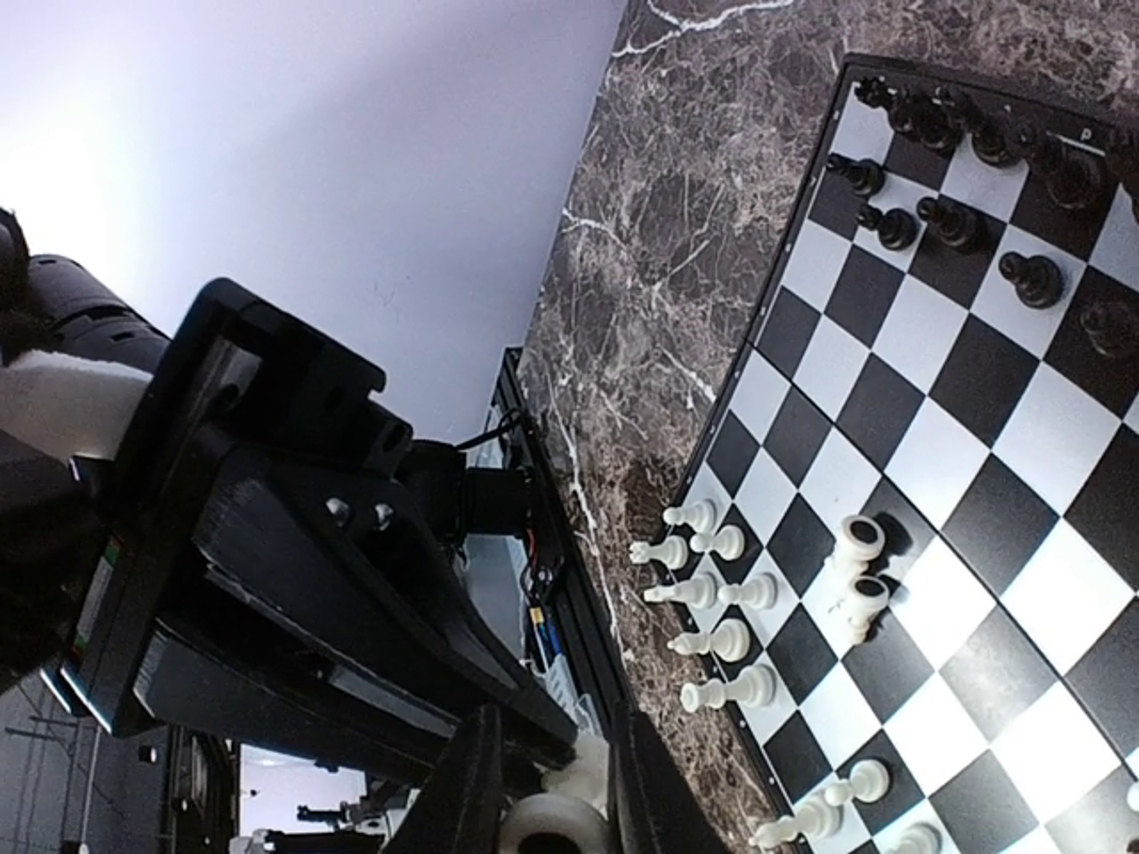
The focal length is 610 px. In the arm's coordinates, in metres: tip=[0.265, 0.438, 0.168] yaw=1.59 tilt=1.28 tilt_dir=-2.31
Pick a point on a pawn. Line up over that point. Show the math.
Pawn: pixel (730, 543)
Spot straight below the gripper: (984, 647)
Gap right in the picture ~ -0.122 m
Gap up in the picture ~ 0.046 m
Picture right, in the arm's axes = (cos(yaw), sin(yaw)) = (cos(1.59), sin(1.59)) = (-0.019, 1.000)
Picture up, in the arm's axes = (-sin(yaw), cos(yaw)) = (-1.000, -0.019)
Move = gap right * picture right + gap up * picture up = -0.122 * (-0.019, 1.000) + 0.046 * (-1.000, -0.019) = (-0.044, -0.123) m
Goal = tip + move = (0.265, 0.438) + (-0.044, -0.123) = (0.221, 0.315) m
Length of the move = sqrt((-0.044)**2 + (-0.123)**2) = 0.131 m
Lined up already (within 0.02 m)? 0.131 >= 0.02, so no
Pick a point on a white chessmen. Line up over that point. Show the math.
White chessmen: pixel (730, 641)
Spot straight below the gripper: (984, 647)
Gap right in the picture ~ -0.122 m
Gap up in the picture ~ 0.002 m
Picture right, in the arm's axes = (cos(yaw), sin(yaw)) = (cos(1.59), sin(1.59)) = (-0.019, 1.000)
Picture up, in the arm's axes = (-sin(yaw), cos(yaw)) = (-1.000, -0.019)
Move = gap right * picture right + gap up * picture up = -0.122 * (-0.019, 1.000) + 0.002 * (-1.000, -0.019) = (0.000, -0.122) m
Goal = tip + move = (0.265, 0.438) + (0.000, -0.122) = (0.265, 0.316) m
Length of the move = sqrt(0.000**2 + (-0.122)**2) = 0.122 m
Lined up already (within 0.02 m)? 0.122 >= 0.02, so no
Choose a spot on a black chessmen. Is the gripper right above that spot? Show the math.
Black chessmen: pixel (1038, 280)
Spot straight below the gripper: (984, 647)
Gap right in the picture ~ 0.042 m
Gap up in the picture ~ 0.098 m
Picture right, in the arm's axes = (cos(yaw), sin(yaw)) = (cos(1.59), sin(1.59)) = (-0.019, 1.000)
Picture up, in the arm's axes = (-sin(yaw), cos(yaw)) = (-1.000, -0.019)
Move = gap right * picture right + gap up * picture up = 0.042 * (-0.019, 1.000) + 0.098 * (-1.000, -0.019) = (-0.099, 0.040) m
Goal = tip + move = (0.265, 0.438) + (-0.099, 0.040) = (0.166, 0.478) m
Length of the move = sqrt((-0.099)**2 + 0.040**2) = 0.107 m
Lined up (within 0.02 m)? 0.107 >= 0.02, so no
